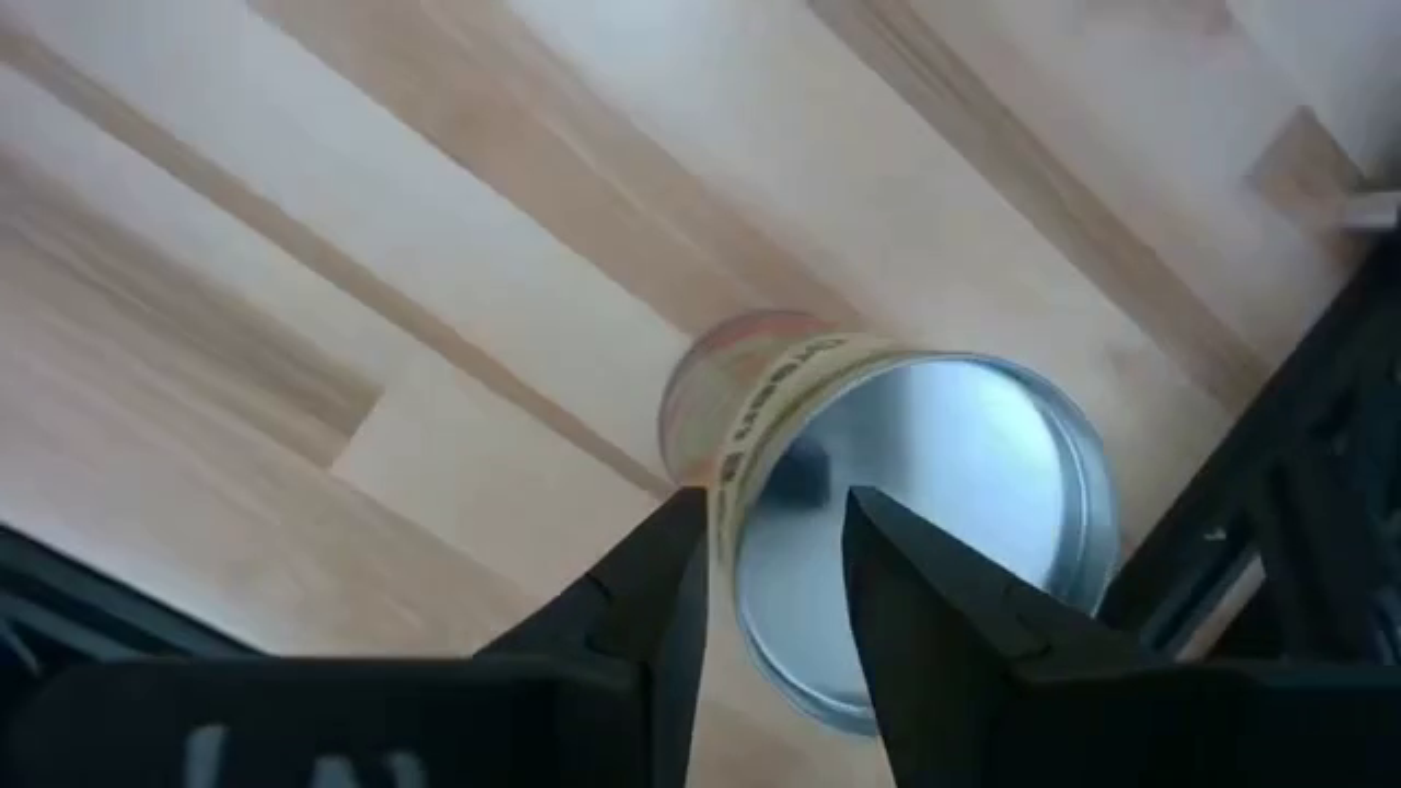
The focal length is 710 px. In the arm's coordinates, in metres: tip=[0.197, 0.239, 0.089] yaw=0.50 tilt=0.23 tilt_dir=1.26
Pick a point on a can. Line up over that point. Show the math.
Can: pixel (815, 408)
Where the gripper would land: (774, 513)
Gap right in the picture ≈ 0.006 m
Gap up in the picture ≈ 0.017 m
Picture right, in the arm's axes = (cos(yaw), sin(yaw)) = (cos(0.50), sin(0.50)) = (0.878, 0.479)
Picture up, in the arm's axes = (-sin(yaw), cos(yaw)) = (-0.479, 0.878)
Move = gap right * picture right + gap up * picture up = 0.006 * (0.878, 0.479) + 0.017 * (-0.479, 0.878) = (-0.003, 0.018) m
Target = tip + move = (0.197, 0.239) + (-0.003, 0.018) = (0.194, 0.257) m
Length of the move = sqrt((-0.003)^2 + 0.018^2) = 0.018 m
Lined up already (within 0.02 m)? 0.018 < 0.02, so yes
